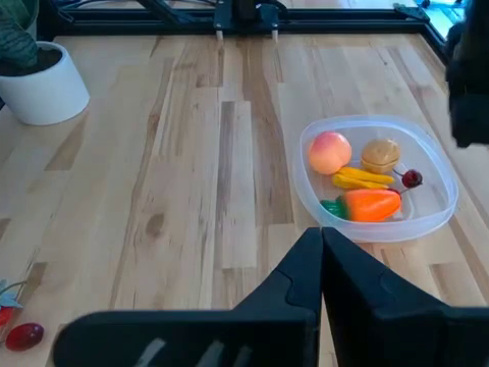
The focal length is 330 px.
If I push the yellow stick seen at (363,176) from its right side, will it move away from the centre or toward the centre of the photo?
toward the centre

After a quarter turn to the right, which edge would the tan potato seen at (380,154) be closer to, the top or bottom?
bottom

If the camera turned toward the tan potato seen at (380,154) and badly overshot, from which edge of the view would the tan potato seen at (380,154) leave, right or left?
left

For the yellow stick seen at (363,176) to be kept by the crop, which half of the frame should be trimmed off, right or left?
left

